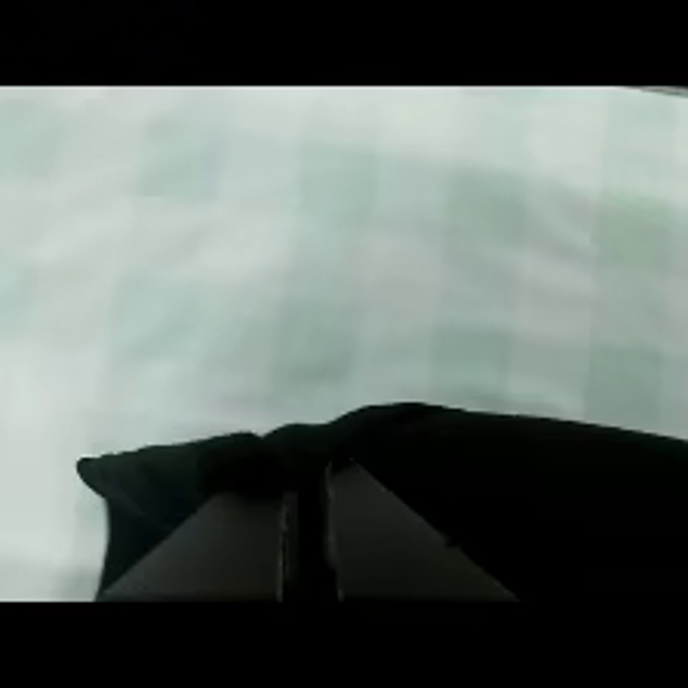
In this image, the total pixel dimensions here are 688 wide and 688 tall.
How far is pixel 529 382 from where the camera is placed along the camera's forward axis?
342 mm

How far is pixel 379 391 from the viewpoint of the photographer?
1.103 feet

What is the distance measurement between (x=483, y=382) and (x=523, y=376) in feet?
0.063

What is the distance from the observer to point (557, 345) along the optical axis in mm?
345

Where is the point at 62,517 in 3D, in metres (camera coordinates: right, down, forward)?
(-0.113, 0.071, 0.324)

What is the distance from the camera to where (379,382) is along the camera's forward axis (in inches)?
13.26

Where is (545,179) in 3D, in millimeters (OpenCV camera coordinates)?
(108, -85, 354)

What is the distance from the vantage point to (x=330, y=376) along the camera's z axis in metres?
0.336

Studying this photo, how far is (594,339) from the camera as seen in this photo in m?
0.347

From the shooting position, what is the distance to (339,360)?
33.7cm

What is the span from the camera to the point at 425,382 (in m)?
0.338

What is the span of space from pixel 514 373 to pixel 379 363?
6.3 cm

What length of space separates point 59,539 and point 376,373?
0.518 ft

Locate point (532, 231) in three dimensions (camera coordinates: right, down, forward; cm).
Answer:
(10.1, -5.9, 35.0)

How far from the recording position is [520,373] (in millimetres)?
342
